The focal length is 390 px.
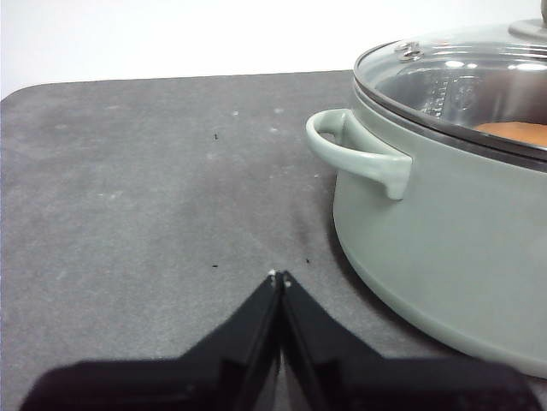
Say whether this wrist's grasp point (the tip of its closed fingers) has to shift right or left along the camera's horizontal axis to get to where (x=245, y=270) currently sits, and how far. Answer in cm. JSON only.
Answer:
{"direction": "left", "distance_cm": 2.6}

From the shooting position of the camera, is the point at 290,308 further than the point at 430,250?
No

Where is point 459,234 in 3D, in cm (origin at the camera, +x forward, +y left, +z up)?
(18.4, -8.5, -1.3)

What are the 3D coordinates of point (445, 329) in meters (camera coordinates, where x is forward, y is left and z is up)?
(0.211, -0.090, -0.067)

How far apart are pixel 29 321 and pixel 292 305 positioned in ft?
0.762

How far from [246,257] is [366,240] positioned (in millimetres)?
107

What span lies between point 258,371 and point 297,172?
1.124 feet

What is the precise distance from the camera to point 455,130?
0.171m

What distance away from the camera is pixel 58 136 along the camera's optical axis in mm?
493

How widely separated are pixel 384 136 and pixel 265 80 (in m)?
0.528

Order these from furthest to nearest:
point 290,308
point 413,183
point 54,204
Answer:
point 54,204 > point 413,183 > point 290,308

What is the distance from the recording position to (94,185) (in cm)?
39.5

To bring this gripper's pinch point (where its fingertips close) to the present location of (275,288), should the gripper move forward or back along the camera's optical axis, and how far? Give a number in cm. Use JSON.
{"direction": "back", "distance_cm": 1.9}

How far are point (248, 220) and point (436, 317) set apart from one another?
18.3 cm

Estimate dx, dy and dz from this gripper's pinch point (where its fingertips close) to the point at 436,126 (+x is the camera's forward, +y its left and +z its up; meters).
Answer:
(0.045, -0.071, 0.063)

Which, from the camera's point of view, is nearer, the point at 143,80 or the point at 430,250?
the point at 430,250

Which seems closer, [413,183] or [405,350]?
[413,183]

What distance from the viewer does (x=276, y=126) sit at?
0.524 meters

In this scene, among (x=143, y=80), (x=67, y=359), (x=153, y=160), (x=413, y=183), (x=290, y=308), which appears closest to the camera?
(x=290, y=308)

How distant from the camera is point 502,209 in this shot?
0.167m

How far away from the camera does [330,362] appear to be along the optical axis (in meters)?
0.062

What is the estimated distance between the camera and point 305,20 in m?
0.684

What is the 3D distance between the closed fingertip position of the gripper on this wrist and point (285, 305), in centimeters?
2.8

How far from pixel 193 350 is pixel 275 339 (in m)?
0.032

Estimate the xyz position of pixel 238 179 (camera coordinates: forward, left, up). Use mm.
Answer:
(406, 43, 28)

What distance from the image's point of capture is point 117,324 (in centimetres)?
25.4

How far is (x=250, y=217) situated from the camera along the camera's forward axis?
351mm
